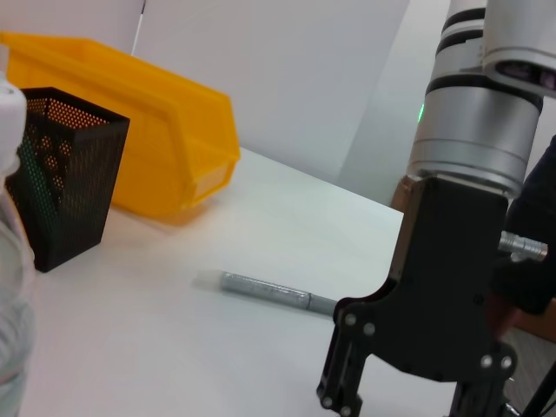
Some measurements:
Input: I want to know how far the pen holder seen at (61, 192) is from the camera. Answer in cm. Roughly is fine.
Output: 35 centimeters from the camera.
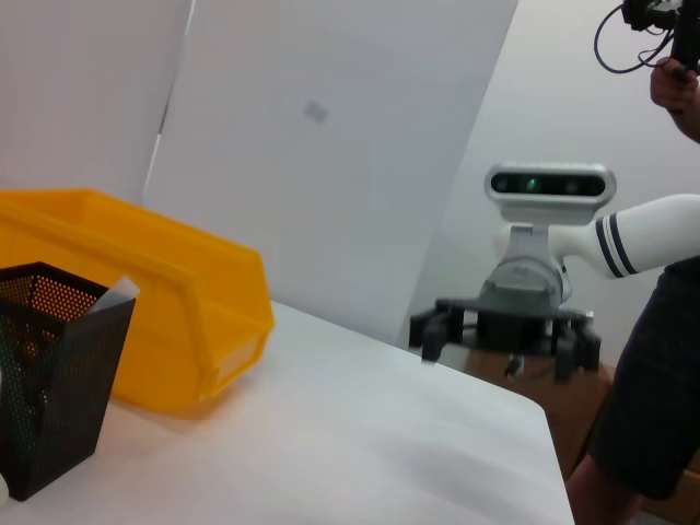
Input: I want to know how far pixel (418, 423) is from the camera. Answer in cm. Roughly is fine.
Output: 64 centimeters from the camera.
